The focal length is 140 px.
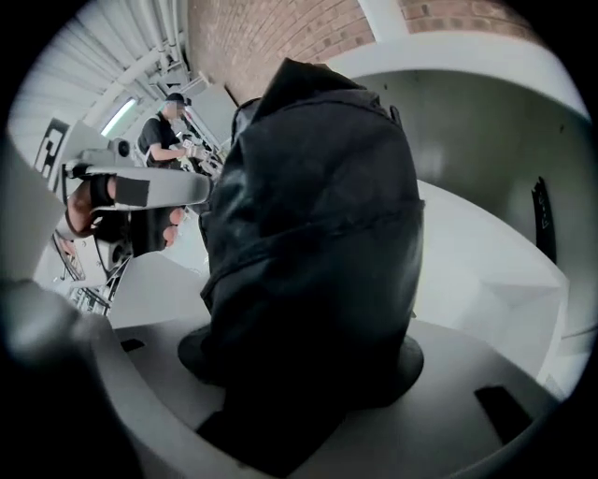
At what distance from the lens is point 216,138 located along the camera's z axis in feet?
4.827

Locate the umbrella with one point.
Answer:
(314, 215)
